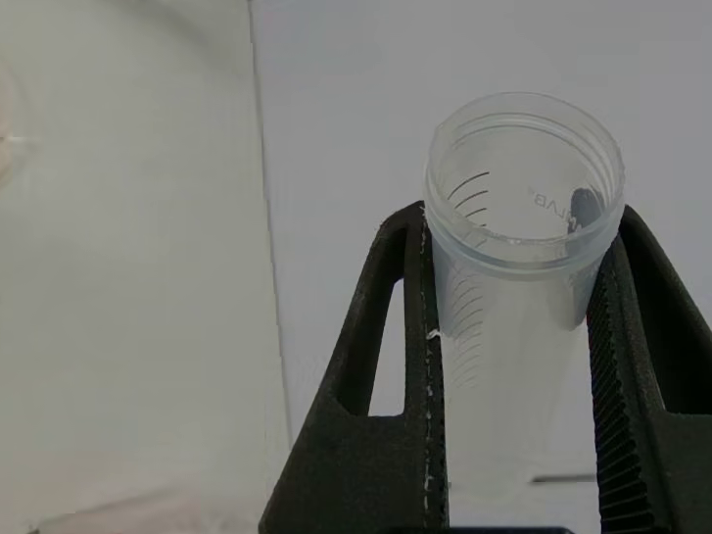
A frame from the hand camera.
Q: which of pixel column 678, row 509 and pixel column 323, row 345 does the camera see from farther away
Format: JSON
A: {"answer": "pixel column 323, row 345"}
Q: From the camera, how far is pixel column 118, row 326? Report lengths in centimetres. Roughly is fine. Format: JSON
A: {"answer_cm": 40}
Q: depth from camera for pixel column 54, row 272
Report lengths in centimetres. Roughly is fine. Format: JSON
A: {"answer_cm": 38}
Q: In this image, which is closer: pixel column 403, row 504 or pixel column 321, row 127? Format: JSON
A: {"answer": "pixel column 403, row 504"}
